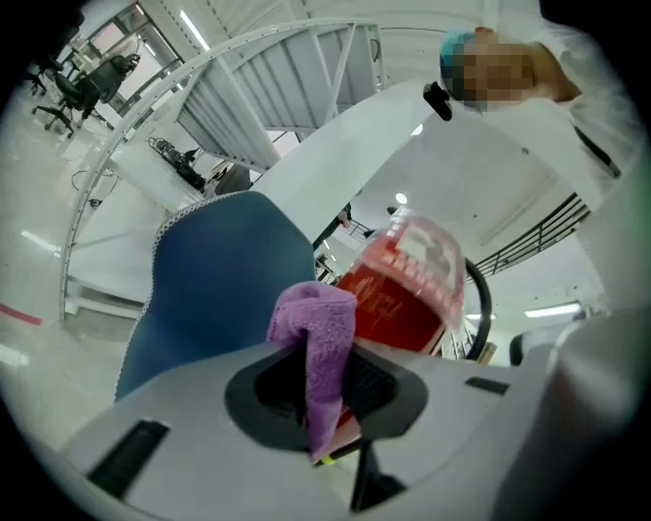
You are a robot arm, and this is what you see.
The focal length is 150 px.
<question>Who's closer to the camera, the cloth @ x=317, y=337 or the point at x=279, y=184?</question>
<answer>the cloth @ x=317, y=337</answer>
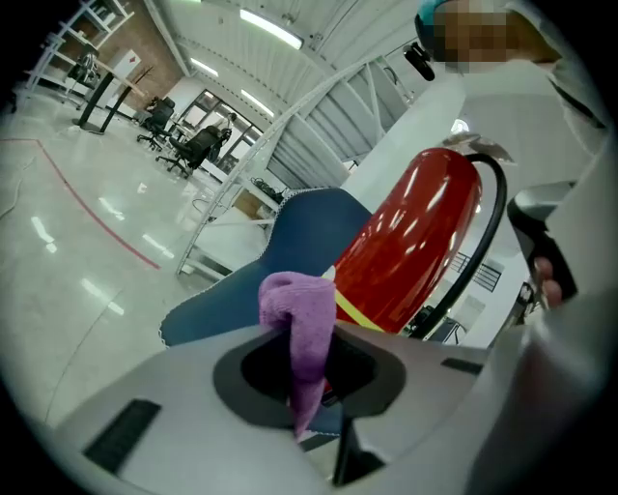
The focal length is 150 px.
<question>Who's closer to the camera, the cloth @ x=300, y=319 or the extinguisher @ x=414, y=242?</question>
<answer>the cloth</answer>
